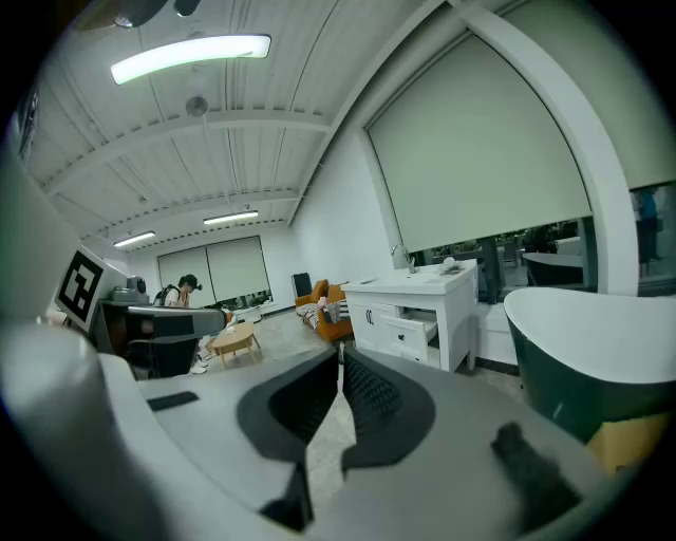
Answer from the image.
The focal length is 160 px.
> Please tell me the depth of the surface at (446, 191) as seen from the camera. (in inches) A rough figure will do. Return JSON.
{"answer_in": 43}
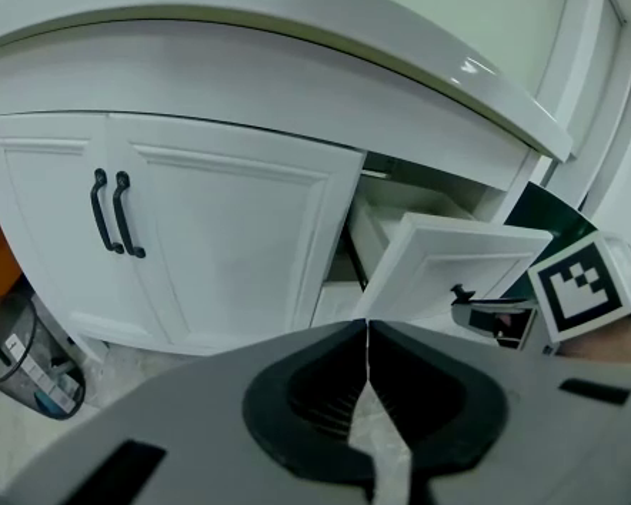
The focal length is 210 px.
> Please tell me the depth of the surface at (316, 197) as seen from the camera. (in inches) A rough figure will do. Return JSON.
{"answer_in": 10}
